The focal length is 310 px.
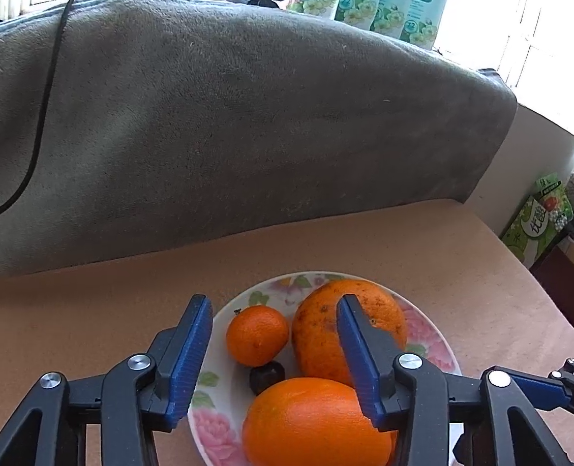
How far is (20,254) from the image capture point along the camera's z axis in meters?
0.156

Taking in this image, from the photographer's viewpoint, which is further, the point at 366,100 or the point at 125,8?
the point at 366,100

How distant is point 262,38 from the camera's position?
158mm

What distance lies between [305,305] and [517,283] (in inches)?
12.05

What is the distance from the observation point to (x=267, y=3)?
0.181 metres

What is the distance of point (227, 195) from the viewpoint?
21.5cm

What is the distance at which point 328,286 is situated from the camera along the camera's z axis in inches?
7.52

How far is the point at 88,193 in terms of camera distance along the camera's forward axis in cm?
15.7

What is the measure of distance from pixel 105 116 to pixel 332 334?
0.571 ft

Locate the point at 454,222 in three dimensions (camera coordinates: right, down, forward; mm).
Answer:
(217, -12, 365)

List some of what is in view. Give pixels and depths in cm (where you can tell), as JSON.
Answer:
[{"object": "black cable", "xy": [40, 127]}, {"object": "grey blanket-covered backrest", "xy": [178, 112], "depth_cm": 15.7}]

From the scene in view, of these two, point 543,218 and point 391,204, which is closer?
point 391,204

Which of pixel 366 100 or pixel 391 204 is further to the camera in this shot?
pixel 391 204

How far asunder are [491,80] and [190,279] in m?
0.398

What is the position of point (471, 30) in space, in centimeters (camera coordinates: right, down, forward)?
(92.4, -98.4, 110.1)

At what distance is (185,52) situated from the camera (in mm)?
141

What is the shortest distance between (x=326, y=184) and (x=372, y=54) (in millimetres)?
117

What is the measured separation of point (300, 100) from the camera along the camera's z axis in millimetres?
192
